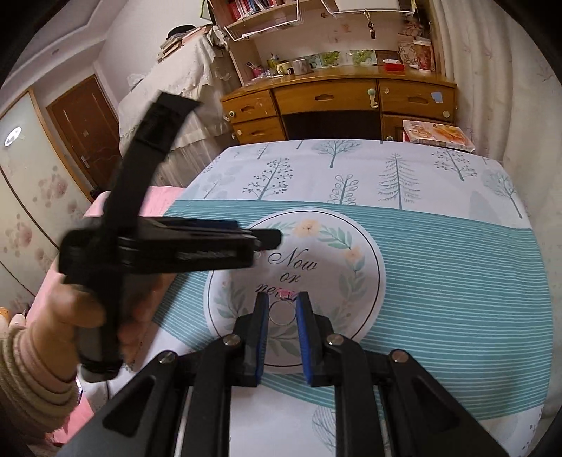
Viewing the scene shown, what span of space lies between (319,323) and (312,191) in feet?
0.801

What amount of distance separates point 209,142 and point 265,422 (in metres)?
1.349

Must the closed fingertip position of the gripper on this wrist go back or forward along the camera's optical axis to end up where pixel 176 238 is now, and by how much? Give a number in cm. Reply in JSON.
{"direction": "back", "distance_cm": 2.8}

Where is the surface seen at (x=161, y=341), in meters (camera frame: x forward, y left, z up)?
(0.212, 0.146, -0.121)

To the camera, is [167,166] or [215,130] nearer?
[215,130]

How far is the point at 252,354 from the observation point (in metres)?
0.073

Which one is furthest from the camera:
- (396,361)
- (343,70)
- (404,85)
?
(343,70)

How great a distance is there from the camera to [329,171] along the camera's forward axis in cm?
32.7

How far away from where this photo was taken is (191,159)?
133.0 cm

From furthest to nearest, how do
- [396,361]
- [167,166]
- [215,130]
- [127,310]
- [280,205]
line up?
1. [167,166]
2. [215,130]
3. [280,205]
4. [127,310]
5. [396,361]

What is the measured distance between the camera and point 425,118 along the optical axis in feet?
2.069

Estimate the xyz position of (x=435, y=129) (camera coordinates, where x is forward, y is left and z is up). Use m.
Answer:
(0.523, -0.531, 0.388)

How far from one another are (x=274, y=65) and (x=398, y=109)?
89.4 cm

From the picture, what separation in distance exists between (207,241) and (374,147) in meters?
0.357

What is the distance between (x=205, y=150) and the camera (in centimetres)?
120.3

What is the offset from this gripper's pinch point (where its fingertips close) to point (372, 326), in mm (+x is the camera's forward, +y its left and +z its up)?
(37, -78, -37)

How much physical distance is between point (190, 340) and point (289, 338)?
4.42 inches

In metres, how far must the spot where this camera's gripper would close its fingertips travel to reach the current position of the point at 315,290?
0.084

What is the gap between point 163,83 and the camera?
104.9 centimetres

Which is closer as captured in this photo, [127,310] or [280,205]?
[127,310]

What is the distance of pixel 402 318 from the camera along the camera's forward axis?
16.1 cm

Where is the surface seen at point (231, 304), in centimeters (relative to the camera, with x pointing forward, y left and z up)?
(22.3, 5.5, -6.8)

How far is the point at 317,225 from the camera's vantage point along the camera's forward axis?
261mm

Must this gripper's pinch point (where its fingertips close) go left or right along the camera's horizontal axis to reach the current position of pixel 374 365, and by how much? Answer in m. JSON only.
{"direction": "right", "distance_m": 0.033}

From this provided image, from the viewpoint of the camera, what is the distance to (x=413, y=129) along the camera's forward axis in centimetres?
54.5

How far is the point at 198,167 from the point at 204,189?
3.754 feet
